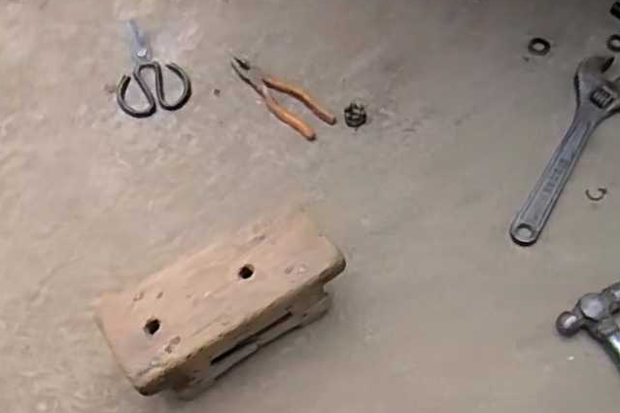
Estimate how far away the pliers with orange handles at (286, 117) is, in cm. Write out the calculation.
Edges: (231, 64), (315, 132)
True span ≈ 16.1 cm
Span in the image = √((315 − 231)² + (132 − 64)²) = 108 px
Focal length ≈ 670 px
Depth = focal length × true span ÷ span in the image = 670 × 16.1 ÷ 108 = 99.9 cm
